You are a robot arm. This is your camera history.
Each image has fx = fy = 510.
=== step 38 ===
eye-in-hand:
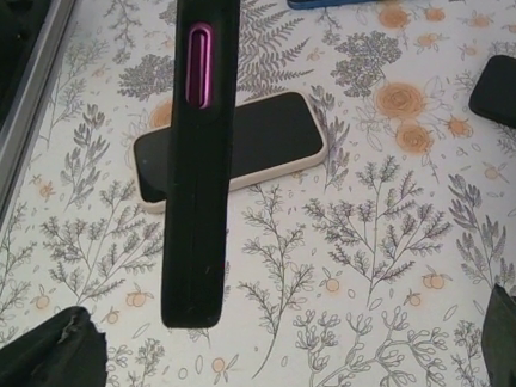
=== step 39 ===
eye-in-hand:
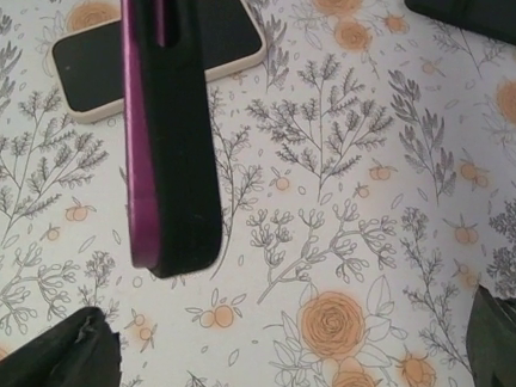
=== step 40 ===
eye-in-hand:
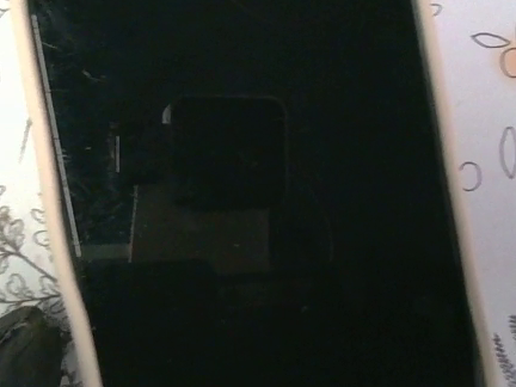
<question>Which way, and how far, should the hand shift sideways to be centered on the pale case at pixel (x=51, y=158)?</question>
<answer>It's 0.049 meters to the left.</answer>
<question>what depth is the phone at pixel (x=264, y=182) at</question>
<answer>The camera is 0.101 meters from the phone at pixel (x=264, y=182).</answer>
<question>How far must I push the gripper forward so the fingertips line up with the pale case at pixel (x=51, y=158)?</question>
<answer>It's 0.015 meters.</answer>
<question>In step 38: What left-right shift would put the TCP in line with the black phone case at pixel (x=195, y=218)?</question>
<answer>Around 0.021 meters to the left.</answer>
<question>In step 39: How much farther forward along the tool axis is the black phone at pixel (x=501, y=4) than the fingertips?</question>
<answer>Roughly 0.363 meters ahead of the tips.</answer>
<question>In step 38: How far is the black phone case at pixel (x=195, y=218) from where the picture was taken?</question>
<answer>Depth: 0.098 meters.</answer>
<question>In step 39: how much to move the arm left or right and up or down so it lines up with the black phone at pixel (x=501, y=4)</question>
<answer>The offset is 0.160 meters to the right and 0.000 meters up.</answer>
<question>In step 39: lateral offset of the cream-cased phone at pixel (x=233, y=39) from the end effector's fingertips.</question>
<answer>Best guess: 0.056 meters to the left.</answer>
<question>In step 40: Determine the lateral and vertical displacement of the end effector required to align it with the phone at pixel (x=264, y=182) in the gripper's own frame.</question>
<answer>Go 0.008 meters to the left and 0.023 meters up.</answer>
